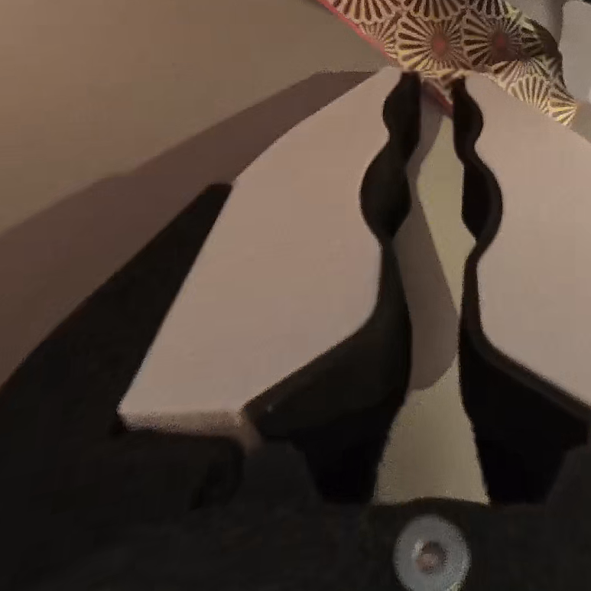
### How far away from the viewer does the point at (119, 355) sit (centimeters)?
7.9

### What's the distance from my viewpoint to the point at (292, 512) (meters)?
0.060

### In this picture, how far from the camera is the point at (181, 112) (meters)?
0.126

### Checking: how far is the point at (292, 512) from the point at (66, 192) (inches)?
3.3

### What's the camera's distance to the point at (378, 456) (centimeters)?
14.8

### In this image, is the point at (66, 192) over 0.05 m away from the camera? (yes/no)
Yes.

